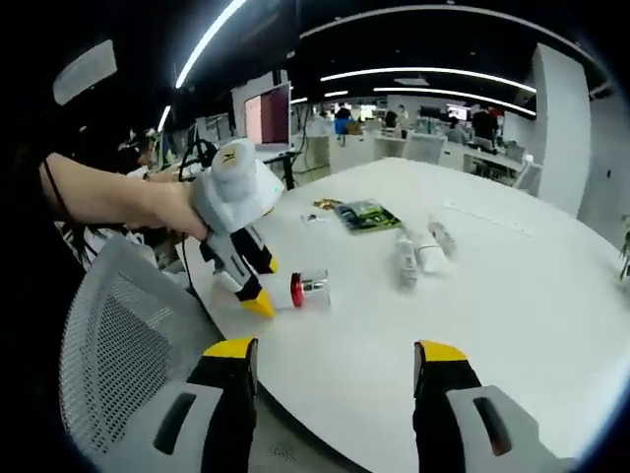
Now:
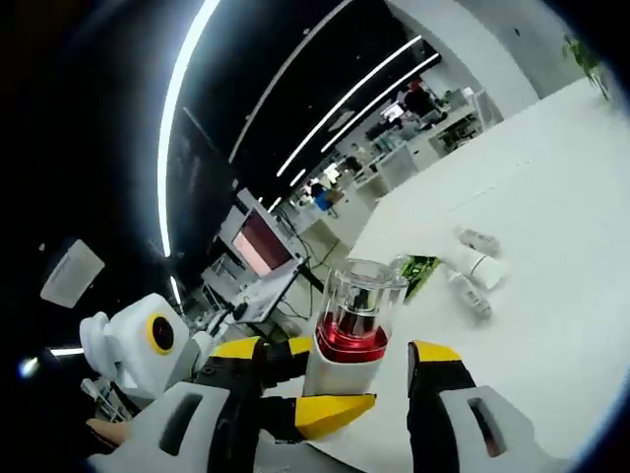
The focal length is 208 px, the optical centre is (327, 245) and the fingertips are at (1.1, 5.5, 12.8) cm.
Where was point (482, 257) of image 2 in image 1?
[435, 246]
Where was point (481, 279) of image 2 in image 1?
[424, 258]
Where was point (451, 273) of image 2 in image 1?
[403, 237]
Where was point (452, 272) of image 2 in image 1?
[404, 237]
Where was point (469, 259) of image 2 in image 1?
[424, 239]
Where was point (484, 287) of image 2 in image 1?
[422, 266]
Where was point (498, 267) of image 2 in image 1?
[443, 262]
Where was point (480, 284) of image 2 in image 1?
[421, 262]
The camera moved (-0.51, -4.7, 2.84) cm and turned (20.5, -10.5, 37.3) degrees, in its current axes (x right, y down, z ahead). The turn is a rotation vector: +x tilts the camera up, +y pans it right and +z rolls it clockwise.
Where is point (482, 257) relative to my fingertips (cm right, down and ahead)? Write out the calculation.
Same point in image 1: (435, 246)
Lens distortion: too large to triangulate
Estimated depth ~ 24.7 cm
Right of the camera ~ 23.3 cm
Down from the camera ~ 1.9 cm
From the fingertips = (right, down, depth) - fingertips = (23.3, 1.9, 24.7) - (1.1, 5.5, 12.8) = (22.2, -3.6, 11.9) cm
Between the fingers? no
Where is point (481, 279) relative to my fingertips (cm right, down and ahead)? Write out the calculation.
Same point in image 1: (424, 258)
Lens distortion: too large to triangulate
Estimated depth ~ 22.9 cm
Right of the camera ~ 21.6 cm
Down from the camera ~ 4.8 cm
From the fingertips = (right, down, depth) - fingertips = (21.6, 4.8, 22.9) - (1.1, 5.5, 12.8) = (20.5, -0.7, 10.1) cm
Between the fingers? no
